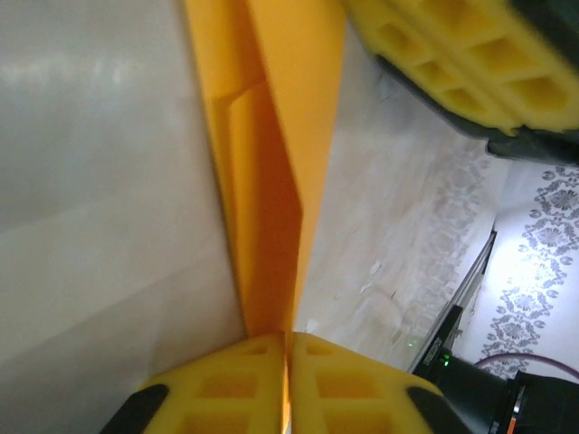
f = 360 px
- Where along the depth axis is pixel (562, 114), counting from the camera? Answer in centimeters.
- Approx. 6.6 cm
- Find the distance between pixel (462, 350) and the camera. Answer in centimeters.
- Approx. 65.9 cm
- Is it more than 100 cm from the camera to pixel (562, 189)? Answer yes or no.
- No
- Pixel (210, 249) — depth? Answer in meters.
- Approx. 0.069 m
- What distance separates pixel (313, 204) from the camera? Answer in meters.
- Approx. 0.090 m
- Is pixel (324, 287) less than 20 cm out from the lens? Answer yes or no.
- Yes
